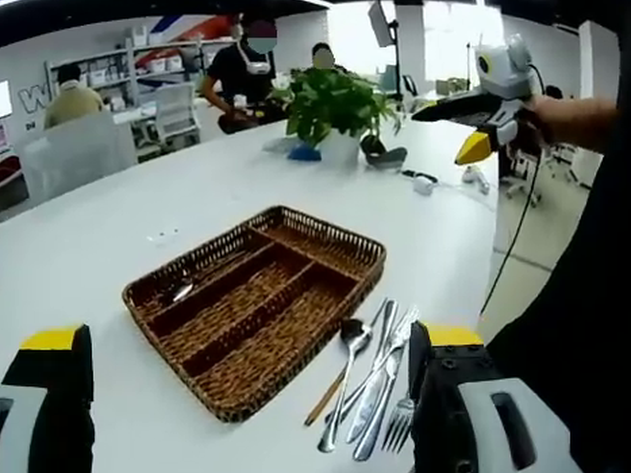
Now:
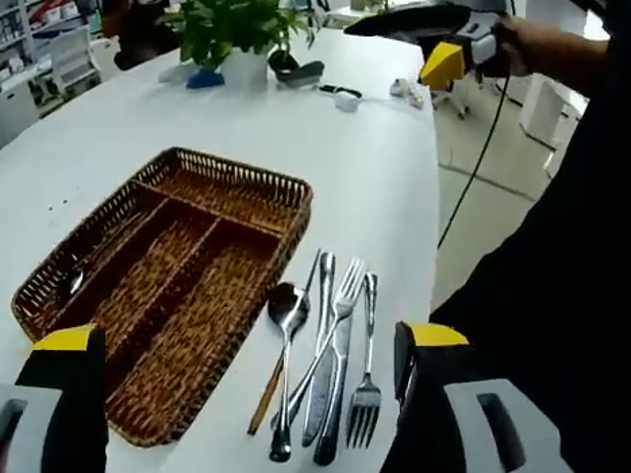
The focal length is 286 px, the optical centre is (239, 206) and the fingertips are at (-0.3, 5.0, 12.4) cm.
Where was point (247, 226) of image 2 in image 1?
[334, 269]
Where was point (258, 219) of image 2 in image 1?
[342, 270]
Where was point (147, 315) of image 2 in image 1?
[242, 324]
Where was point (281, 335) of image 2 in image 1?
[347, 353]
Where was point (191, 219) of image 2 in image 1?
[288, 262]
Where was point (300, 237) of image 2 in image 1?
[373, 286]
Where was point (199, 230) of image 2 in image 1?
[294, 270]
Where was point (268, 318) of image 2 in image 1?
[339, 340]
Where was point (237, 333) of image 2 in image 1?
[312, 346]
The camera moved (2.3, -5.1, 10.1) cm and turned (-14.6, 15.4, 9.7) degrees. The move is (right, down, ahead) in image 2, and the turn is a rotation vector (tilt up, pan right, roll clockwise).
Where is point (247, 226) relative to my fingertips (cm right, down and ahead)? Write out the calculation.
Match in image 1: (334, 269)
Lens distortion: too large to triangulate
Estimated depth ~ 32.6 cm
Right of the camera = (x - centre x) * depth / focal length = (247 - 239) * 32.6 / 286 = 0.9 cm
Down from the camera = (y - centre y) * depth / focal length = (226 - 206) * 32.6 / 286 = 2.3 cm
From the fingertips = (right, down, depth) - fingertips = (0.9, 2.3, 32.6) - (-0.3, 5.0, 12.4) = (1.2, -2.7, 20.2) cm
Between the fingers? no
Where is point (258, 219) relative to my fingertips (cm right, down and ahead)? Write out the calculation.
Match in image 1: (342, 270)
Lens distortion: too large to triangulate
Estimated depth ~ 38.8 cm
Right of the camera = (x - centre x) * depth / focal length = (258 - 239) * 38.8 / 286 = 2.6 cm
Down from the camera = (y - centre y) * depth / focal length = (219 - 206) * 38.8 / 286 = 1.8 cm
From the fingertips = (right, down, depth) - fingertips = (2.6, 1.8, 38.8) - (-0.3, 5.0, 12.4) = (2.9, -3.2, 26.4) cm
Between the fingers? no
